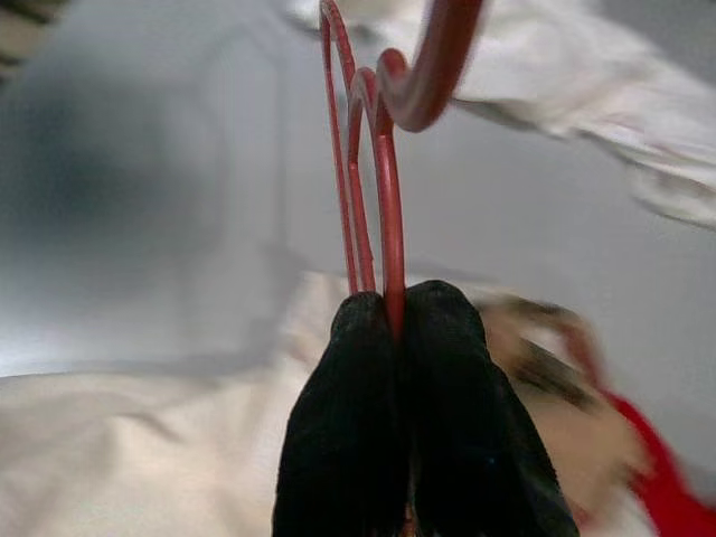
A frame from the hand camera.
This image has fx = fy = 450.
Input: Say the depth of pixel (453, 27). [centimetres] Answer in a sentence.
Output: Pixel (453, 27) sits 5.3 cm from the camera.
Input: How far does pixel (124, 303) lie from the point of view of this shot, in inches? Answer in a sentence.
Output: The z-distance from the camera to pixel (124, 303) is 8.9 in.
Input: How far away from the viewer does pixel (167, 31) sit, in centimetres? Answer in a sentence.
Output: Pixel (167, 31) appears at a camera distance of 29.7 cm.
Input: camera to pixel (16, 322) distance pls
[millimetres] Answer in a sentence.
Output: Relative to the camera, pixel (16, 322) sits at a depth of 208 mm.
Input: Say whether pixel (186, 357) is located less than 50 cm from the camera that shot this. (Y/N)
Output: Y
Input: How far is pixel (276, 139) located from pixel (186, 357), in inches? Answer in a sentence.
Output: The segment joining pixel (276, 139) and pixel (186, 357) has a length of 5.9 in.
